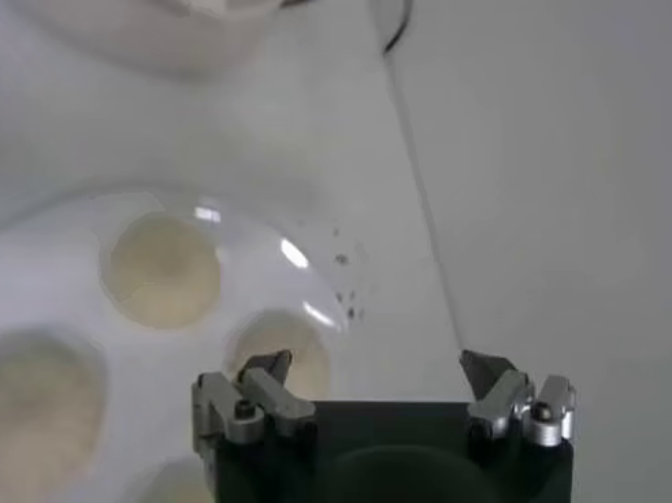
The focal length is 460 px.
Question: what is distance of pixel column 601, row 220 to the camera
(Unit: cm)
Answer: 39.1 cm

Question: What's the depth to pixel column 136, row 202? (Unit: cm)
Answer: 34.0 cm

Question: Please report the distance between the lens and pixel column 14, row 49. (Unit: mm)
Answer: 349 mm

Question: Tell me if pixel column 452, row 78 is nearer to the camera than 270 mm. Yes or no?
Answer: no

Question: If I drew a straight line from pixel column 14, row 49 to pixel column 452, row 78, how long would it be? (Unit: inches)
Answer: 16.5 in

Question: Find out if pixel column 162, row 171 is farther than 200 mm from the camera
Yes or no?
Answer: yes

